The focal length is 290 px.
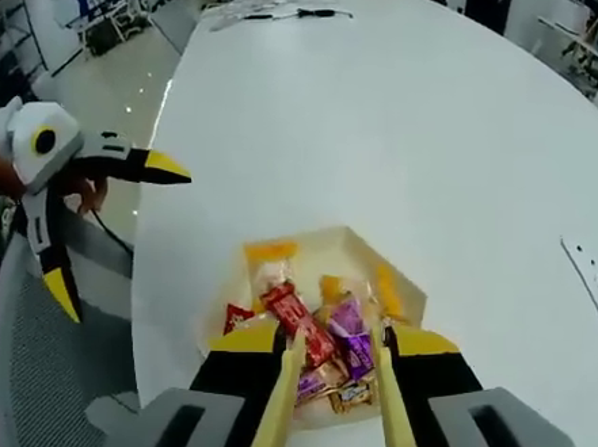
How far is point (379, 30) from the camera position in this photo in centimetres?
71.8

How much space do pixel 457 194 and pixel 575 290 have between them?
0.225 metres

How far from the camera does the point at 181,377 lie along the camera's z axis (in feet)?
0.846

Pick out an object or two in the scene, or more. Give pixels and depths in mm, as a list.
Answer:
- red bar [290,313]: 257 mm
- purple snack pack [347,316]: 249 mm

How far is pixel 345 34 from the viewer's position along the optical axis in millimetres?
704

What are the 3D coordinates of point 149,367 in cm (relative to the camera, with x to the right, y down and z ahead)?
(-17.3, 16.4, 26.4)

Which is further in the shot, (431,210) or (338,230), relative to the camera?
(431,210)

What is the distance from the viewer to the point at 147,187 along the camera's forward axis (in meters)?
0.419

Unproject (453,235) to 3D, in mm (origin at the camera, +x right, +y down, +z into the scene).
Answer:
(187, 17, 314)

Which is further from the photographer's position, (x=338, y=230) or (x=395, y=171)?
(x=395, y=171)

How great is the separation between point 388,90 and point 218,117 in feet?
1.099

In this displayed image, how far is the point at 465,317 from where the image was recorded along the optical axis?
0.257 metres

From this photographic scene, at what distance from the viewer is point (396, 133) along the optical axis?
1.397ft

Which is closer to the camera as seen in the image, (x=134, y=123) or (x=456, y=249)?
(x=456, y=249)

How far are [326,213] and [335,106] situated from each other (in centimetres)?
23.6

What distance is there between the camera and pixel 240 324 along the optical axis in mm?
264

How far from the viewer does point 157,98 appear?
2362 millimetres

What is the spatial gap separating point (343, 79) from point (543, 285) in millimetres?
522
